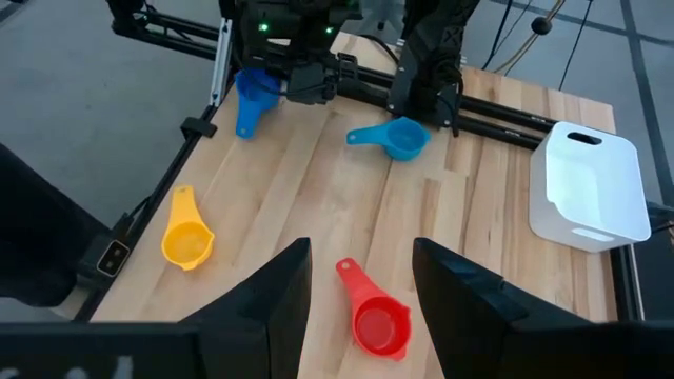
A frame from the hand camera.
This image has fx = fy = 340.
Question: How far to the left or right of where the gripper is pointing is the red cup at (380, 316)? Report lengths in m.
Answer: right: 0.054 m

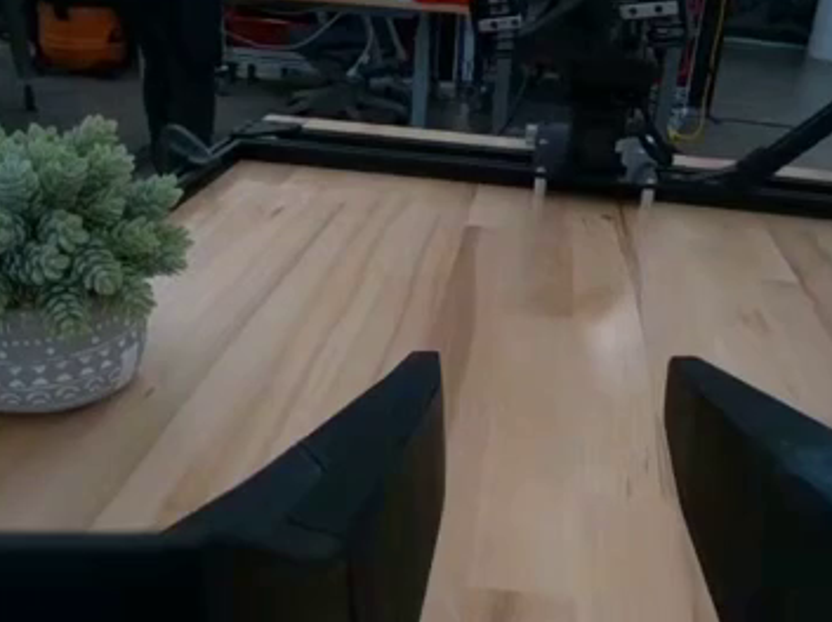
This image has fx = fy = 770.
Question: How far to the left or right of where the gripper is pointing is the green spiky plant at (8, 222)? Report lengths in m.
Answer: left: 0.225 m

